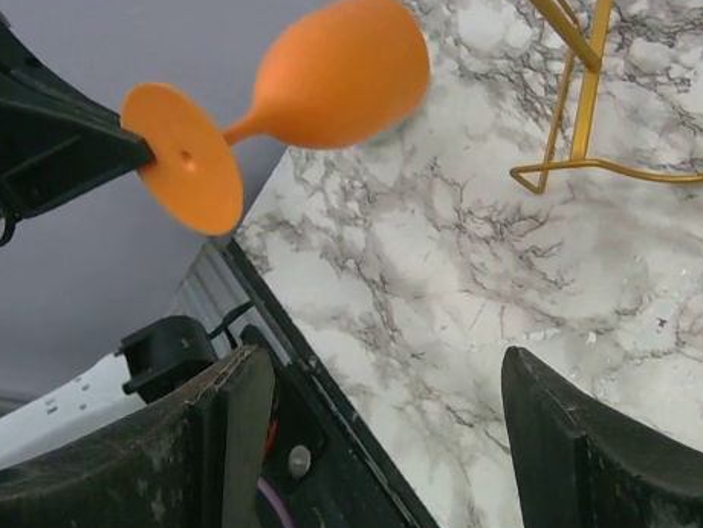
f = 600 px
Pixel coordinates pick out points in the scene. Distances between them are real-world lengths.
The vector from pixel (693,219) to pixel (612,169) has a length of 6 centimeters.
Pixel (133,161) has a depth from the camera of 30 centimeters.
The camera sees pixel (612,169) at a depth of 38 centimeters.
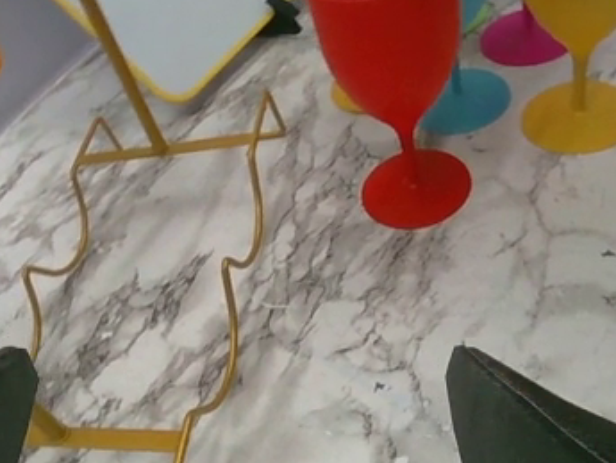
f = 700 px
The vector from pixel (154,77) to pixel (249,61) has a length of 10 centimeters.
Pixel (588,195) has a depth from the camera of 45 centimeters.
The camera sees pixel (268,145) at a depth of 56 centimeters.
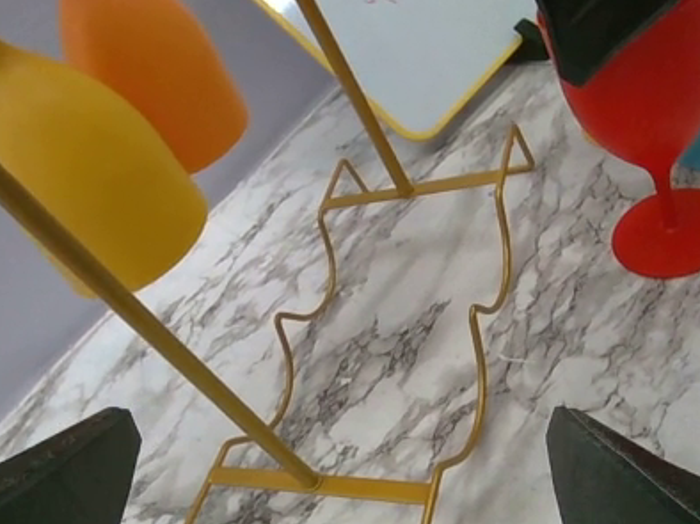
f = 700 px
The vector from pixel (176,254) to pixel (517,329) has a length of 22 centimeters.
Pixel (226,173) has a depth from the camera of 75 centimeters.
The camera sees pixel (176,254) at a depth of 34 centimeters.
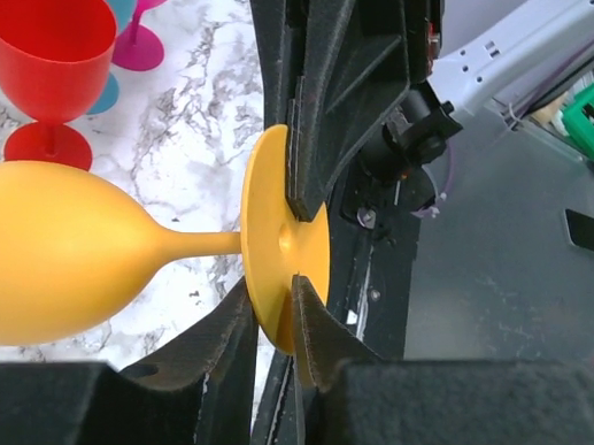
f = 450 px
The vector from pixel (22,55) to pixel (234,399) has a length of 28 centimeters.
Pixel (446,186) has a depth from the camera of 66 centimeters.
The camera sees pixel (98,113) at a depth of 47 centimeters.
